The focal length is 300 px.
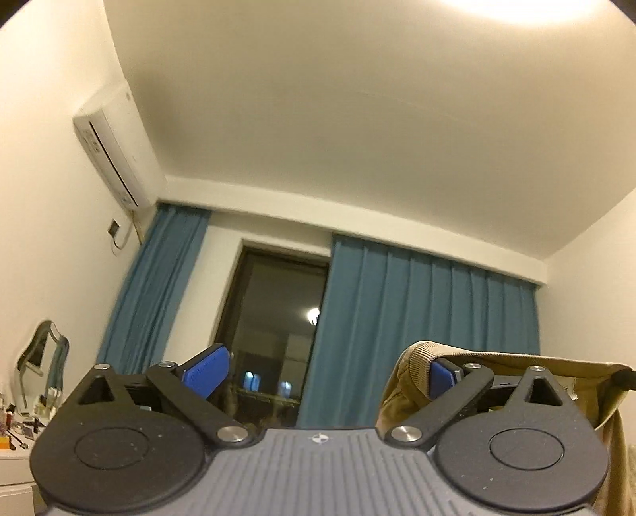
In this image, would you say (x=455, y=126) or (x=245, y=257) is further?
(x=245, y=257)

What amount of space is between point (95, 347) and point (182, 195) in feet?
3.946

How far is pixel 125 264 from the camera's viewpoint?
67.72 inches

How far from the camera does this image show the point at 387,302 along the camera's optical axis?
6.199 feet

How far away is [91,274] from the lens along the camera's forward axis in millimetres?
1372

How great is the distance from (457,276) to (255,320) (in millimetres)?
1473

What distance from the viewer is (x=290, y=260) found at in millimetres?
2154

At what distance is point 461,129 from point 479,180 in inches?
15.03

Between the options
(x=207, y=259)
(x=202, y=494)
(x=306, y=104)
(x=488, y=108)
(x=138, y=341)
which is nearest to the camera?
(x=202, y=494)

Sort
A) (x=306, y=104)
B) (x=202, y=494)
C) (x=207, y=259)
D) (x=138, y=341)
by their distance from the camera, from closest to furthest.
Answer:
(x=202, y=494) → (x=306, y=104) → (x=138, y=341) → (x=207, y=259)

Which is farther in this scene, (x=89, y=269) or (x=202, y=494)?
(x=89, y=269)

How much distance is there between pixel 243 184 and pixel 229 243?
1.407ft

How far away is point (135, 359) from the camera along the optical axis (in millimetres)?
1564

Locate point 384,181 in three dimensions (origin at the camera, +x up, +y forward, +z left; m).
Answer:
(0.569, 1.643, -0.362)

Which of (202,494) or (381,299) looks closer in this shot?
(202,494)

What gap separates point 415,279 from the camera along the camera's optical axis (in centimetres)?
196.6

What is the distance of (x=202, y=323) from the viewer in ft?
5.968

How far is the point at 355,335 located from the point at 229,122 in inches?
56.35

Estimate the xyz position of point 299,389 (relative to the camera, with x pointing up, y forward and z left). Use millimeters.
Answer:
(-720, 1852, 153)

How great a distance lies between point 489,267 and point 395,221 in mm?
784

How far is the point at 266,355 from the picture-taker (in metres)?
1.922

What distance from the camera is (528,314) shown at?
1.966m

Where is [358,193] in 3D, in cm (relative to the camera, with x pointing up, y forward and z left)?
(53.2, 179.2, -22.4)
